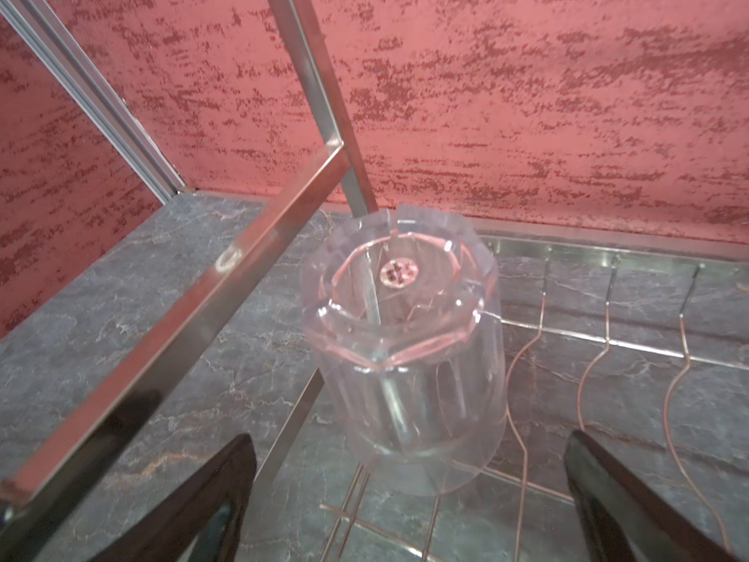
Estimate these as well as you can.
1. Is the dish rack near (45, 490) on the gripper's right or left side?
From what I can see, left.
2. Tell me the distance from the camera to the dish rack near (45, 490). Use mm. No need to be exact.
Depth: 73 mm.
